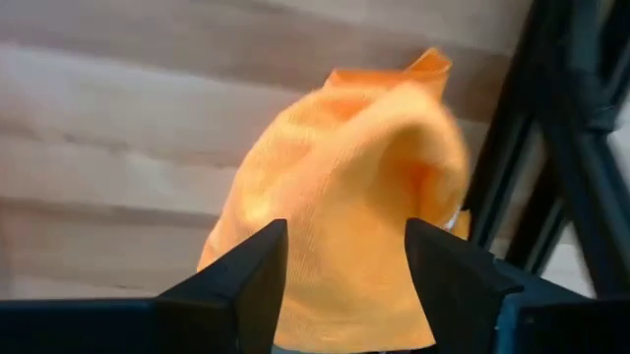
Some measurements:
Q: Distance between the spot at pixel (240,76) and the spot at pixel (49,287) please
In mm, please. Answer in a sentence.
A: The spot at pixel (240,76) and the spot at pixel (49,287) sit about 198 millimeters from each other.
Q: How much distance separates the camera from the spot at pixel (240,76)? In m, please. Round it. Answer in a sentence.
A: Seen from the camera, the spot at pixel (240,76) lies at a depth of 0.18 meters.
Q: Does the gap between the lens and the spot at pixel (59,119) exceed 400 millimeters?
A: No.
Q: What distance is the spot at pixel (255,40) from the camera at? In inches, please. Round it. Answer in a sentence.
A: From where the picture was taken, the spot at pixel (255,40) is about 7 inches away.
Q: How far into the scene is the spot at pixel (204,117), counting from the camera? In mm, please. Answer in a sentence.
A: Looking through the camera, the spot at pixel (204,117) is about 190 millimeters away.
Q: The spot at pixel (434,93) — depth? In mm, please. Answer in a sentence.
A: The depth of the spot at pixel (434,93) is 187 millimeters.
